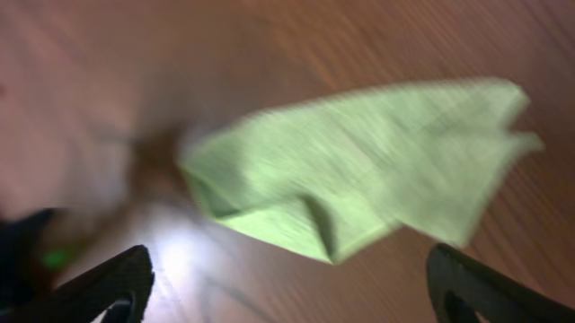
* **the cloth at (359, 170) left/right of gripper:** right
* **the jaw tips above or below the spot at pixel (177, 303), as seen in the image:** above
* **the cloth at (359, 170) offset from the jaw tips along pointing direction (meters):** 0.188
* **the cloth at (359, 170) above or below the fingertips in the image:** above
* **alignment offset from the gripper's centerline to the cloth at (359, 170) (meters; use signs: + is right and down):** [0.073, 0.059]
